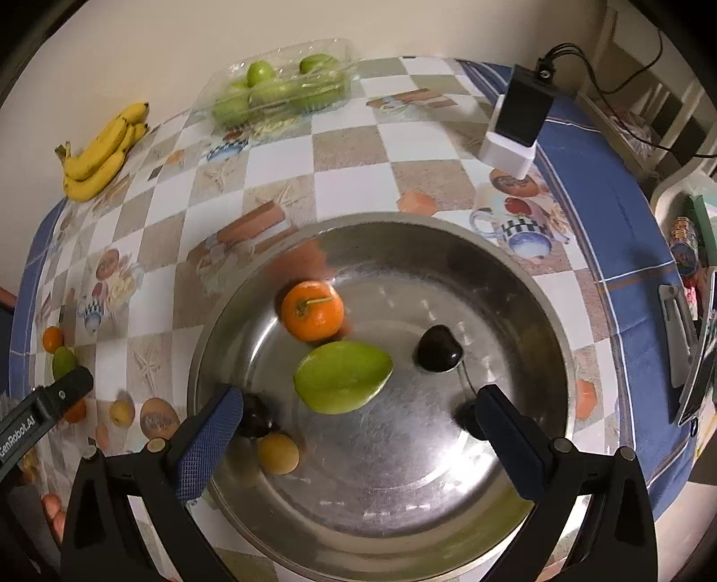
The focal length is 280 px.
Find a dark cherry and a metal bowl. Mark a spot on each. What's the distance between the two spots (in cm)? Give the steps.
Dark cherry: at (439, 352), depth ≈ 14.7 cm
Metal bowl: at (392, 492), depth ≈ 14.5 cm
Gap across the image ≈ 9.5 cm
Depth gap = 14.7 − 14.5 = 0.2 cm
Distance = √(gap across the image² + depth gap²) = √(9.5² + 0.2²) = 9.5 cm
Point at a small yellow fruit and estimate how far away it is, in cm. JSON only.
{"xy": [277, 453], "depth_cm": 14.0}
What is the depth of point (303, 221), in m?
0.204
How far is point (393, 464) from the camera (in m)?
0.150
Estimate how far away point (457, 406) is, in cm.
15.7
